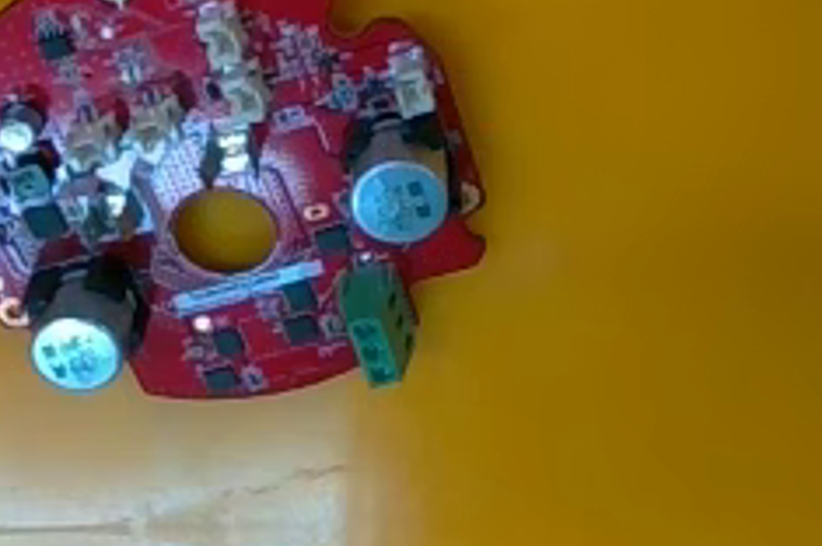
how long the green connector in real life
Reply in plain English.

The span of the green connector along its longest direction is 2.1cm.

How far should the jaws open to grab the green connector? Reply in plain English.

The green connector is approximately 1.3cm in width.

